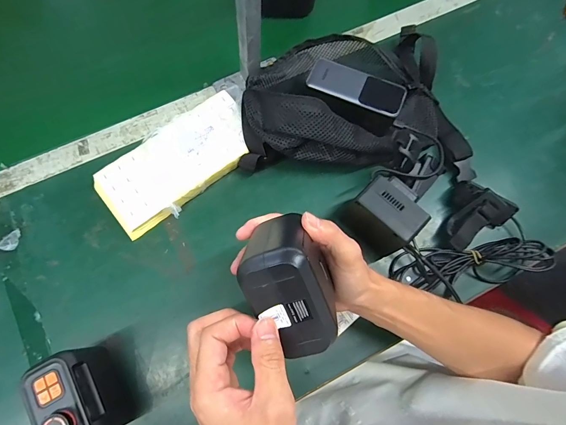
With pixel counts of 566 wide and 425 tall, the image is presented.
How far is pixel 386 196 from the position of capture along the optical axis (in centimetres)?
37.6

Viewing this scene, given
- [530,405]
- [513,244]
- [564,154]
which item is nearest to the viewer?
[530,405]

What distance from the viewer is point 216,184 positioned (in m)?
0.432

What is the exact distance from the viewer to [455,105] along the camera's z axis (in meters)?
0.527

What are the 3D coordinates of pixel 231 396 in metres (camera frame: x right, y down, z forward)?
(-0.034, 0.118, 0.195)

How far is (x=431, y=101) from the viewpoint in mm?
487

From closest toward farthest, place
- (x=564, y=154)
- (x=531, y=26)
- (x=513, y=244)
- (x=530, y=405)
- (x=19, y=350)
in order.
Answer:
(x=530, y=405) < (x=19, y=350) < (x=513, y=244) < (x=564, y=154) < (x=531, y=26)

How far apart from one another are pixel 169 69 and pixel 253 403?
2.574 feet

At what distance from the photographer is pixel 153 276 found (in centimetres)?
38.8

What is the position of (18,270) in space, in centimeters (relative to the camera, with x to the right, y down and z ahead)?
(-33.4, 7.4, 36.7)

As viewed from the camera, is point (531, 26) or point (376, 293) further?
point (531, 26)

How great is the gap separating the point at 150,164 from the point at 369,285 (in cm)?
30.1

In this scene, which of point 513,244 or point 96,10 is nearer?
point 513,244

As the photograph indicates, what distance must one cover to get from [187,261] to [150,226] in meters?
0.065

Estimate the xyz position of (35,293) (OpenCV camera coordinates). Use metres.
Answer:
(-0.305, 0.099, 0.359)

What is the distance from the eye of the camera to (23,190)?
0.400 m

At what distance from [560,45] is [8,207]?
0.866 m

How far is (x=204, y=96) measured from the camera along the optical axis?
48.1 cm

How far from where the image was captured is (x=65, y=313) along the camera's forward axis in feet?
1.168

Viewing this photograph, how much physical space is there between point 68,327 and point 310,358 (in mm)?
289

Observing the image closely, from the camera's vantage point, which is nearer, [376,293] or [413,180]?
[376,293]

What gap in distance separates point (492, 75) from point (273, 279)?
0.516 meters

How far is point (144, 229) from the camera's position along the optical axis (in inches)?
15.41
